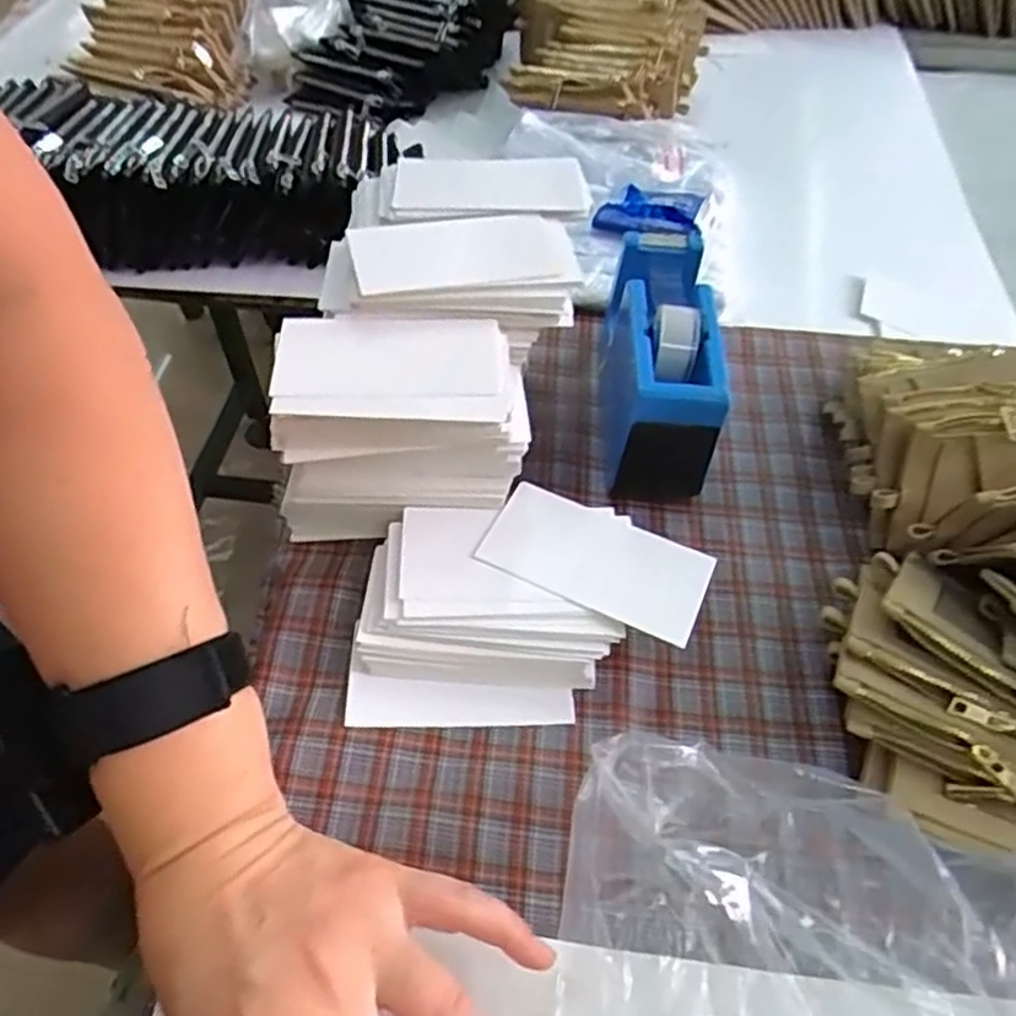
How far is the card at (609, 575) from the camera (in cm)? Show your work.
Edge pixels: (499, 514), (702, 605)
Actual size: about 10.2 cm
Apparent size = sqrt((702 - 499)^2 + (605 - 514)^2) = 222 px
Focal length: about 780 px
Distance = focal length * actual size / apparent size = 780 * 10.2 / 222 = 35.8 cm
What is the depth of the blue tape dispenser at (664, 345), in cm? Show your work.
Edge pixels: (652, 198), (652, 502)
Actual size: about 16.5 cm
Apparent size = 502 - 198 = 304 px
Distance = focal length * actual size / apparent size = 780 * 16.5 / 304 = 42.3 cm
